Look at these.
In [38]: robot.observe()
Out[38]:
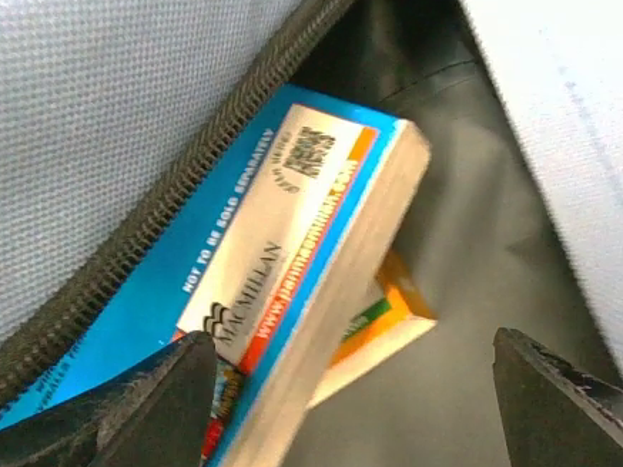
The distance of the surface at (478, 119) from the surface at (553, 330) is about 77 millimetres.
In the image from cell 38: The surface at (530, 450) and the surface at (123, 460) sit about 75 millimetres from each other.
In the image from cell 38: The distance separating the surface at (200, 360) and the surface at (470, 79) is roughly 141 millimetres.
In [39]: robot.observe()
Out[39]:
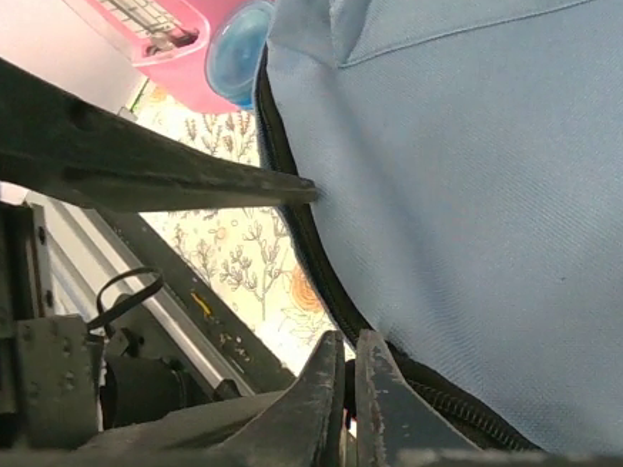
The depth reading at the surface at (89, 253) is 551 millimetres.
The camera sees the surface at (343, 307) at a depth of 194 millimetres.
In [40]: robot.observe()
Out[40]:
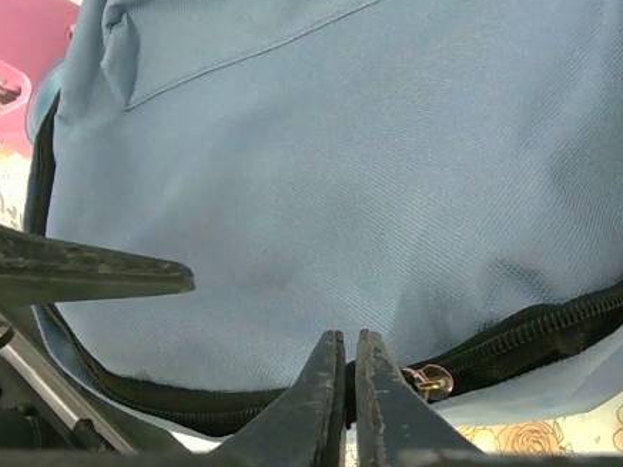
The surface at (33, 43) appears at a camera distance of 449 millimetres.
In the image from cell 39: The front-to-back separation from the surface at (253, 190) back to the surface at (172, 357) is 248 millimetres.
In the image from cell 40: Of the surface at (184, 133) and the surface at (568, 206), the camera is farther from the surface at (184, 133).
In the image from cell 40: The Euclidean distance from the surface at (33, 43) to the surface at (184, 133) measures 242 millimetres.
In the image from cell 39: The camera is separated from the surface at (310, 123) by 249 millimetres.
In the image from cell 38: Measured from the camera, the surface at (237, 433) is 141 millimetres away.
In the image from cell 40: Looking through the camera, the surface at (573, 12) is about 218 millimetres away.
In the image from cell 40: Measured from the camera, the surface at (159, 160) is 270 millimetres away.
